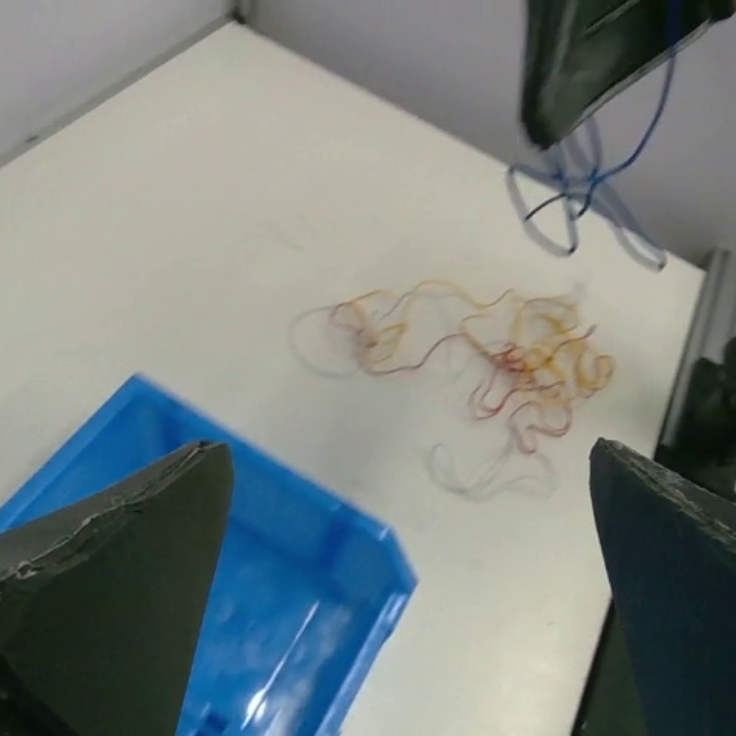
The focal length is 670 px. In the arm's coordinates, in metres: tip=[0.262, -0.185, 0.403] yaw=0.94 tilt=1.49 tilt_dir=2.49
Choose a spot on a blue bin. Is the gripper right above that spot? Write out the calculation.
Blue bin: pixel (313, 583)
Where the gripper would land: (274, 712)
Gap right in the image ≈ 0.018 m
Gap up in the image ≈ 0.090 m
Image right, in the arm's axes = (cos(yaw), sin(yaw)) = (cos(0.94), sin(0.94)) = (0.590, 0.808)
Image up, in the arm's axes = (-sin(yaw), cos(yaw)) = (-0.808, 0.590)
Move = gap right × image right + gap up × image up = 0.018 × (0.590, 0.808) + 0.090 × (-0.808, 0.590) = (-0.062, 0.068) m
Target = tip + move = (0.262, -0.185) + (-0.062, 0.068) = (0.200, -0.117) m
Length of the move = √((-0.062)² + 0.068²) = 0.092 m
Lined up (within 0.02 m)? 0.092 ≥ 0.02, so no
